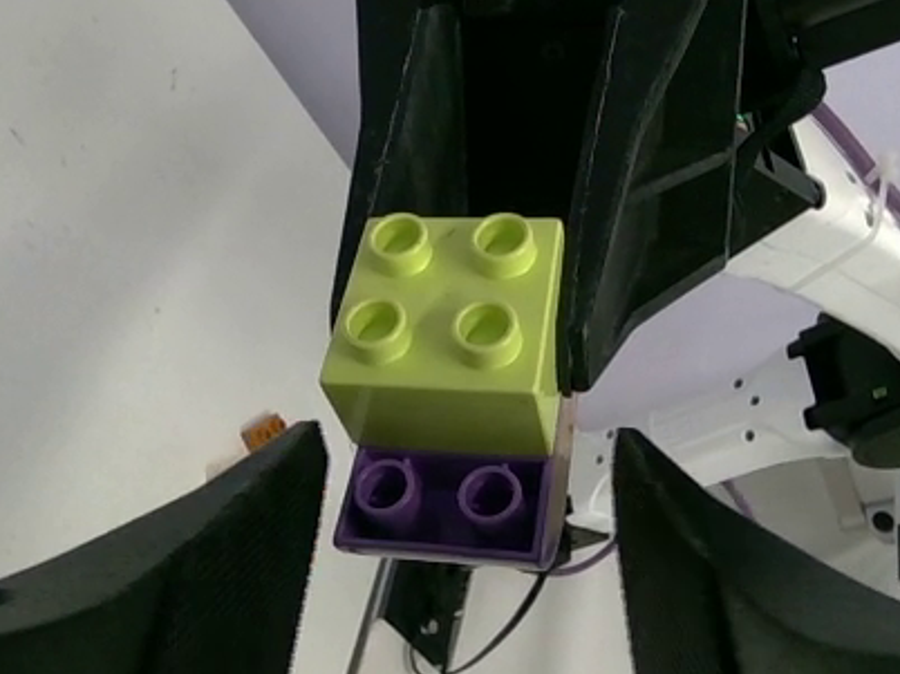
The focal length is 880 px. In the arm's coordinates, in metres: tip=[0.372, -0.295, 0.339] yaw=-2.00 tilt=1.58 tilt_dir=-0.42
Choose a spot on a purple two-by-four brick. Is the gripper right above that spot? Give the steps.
Purple two-by-four brick: at (424, 507)
Spot straight below the gripper: (463, 438)
Gap right in the image ≈ -0.009 m
Gap up in the image ≈ -0.017 m
Image right, in the arm's axes = (cos(yaw), sin(yaw)) = (cos(-2.00), sin(-2.00)) = (-0.416, -0.909)
Image up, in the arm's axes = (-sin(yaw), cos(yaw)) = (0.909, -0.416)
Move = gap right × image right + gap up × image up = -0.009 × (-0.416, -0.909) + (-0.017) × (0.909, -0.416) = (-0.012, 0.015) m
New position = tip + move = (0.372, -0.295) + (-0.012, 0.015) = (0.360, -0.280) m
Distance to move = √((-0.012)² + 0.015²) = 0.019 m
Lined up (within 0.02 m)? 0.019 < 0.02, so yes
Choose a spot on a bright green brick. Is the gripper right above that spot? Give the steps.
Bright green brick: at (439, 361)
Spot straight below the gripper: (463, 438)
Gap right in the image ≈ -0.028 m
Gap up in the image ≈ -0.009 m (measured parallel to the ground, though from here the point appears above the landing spot)
Image right, in the arm's axes = (cos(yaw), sin(yaw)) = (cos(-2.00), sin(-2.00)) = (-0.416, -0.909)
Image up, in the arm's axes = (-sin(yaw), cos(yaw)) = (0.909, -0.416)
Move = gap right × image right + gap up × image up = -0.028 × (-0.416, -0.909) + (-0.009) × (0.909, -0.416) = (0.003, 0.029) m
New position = tip + move = (0.372, -0.295) + (0.003, 0.029) = (0.375, -0.266) m
Distance to move = √(0.003² + 0.029²) = 0.029 m
Lined up (within 0.02 m)? 0.029 ≥ 0.02, so no
